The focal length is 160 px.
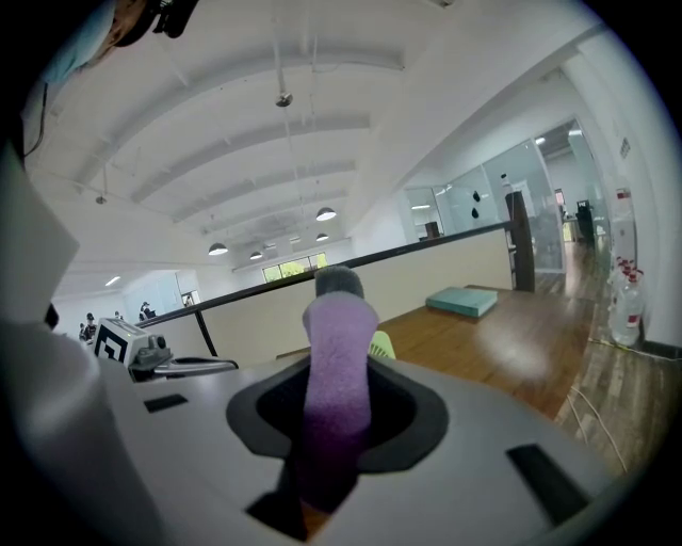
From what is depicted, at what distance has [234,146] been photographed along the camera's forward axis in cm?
218.5

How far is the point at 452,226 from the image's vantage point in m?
3.629

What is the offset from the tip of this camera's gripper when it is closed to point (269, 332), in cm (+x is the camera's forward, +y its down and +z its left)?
(47.1, 17.5, 28.4)

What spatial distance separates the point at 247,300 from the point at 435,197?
15.082 feet

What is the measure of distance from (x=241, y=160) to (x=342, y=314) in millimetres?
3960

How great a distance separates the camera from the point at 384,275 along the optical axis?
658 mm

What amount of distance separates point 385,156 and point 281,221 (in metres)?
3.896

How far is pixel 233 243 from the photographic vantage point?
15.629 feet

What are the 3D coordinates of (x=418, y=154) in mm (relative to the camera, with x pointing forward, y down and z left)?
(1998, -1840, -1148)

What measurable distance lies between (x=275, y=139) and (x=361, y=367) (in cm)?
375.0

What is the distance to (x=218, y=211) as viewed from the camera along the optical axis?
3.544 meters

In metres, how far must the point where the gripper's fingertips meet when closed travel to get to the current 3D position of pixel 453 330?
0.498

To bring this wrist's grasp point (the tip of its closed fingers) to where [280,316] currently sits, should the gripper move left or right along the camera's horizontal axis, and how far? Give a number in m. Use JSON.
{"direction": "left", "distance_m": 0.233}

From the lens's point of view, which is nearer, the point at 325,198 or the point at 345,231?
the point at 325,198

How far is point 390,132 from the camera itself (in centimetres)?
235.6

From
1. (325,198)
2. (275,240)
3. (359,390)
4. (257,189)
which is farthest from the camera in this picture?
(275,240)

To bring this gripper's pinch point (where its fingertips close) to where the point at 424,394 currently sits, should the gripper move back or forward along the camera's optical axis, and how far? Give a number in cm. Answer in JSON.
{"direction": "back", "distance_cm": 5.3}

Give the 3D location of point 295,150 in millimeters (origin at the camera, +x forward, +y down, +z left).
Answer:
(2874, -2635, 1019)

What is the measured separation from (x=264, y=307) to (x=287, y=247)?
17.846 feet

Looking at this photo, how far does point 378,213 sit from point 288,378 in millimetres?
4487

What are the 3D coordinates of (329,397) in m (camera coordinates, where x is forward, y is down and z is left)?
(0.069, 0.062, 0.007)

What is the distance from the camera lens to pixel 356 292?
12.0cm

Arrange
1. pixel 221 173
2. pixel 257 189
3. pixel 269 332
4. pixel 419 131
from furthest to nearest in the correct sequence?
pixel 257 189 → pixel 221 173 → pixel 419 131 → pixel 269 332

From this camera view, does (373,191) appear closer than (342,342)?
No

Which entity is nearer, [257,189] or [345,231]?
[257,189]

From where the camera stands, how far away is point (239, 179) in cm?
301.6

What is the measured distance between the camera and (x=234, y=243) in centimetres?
477.5
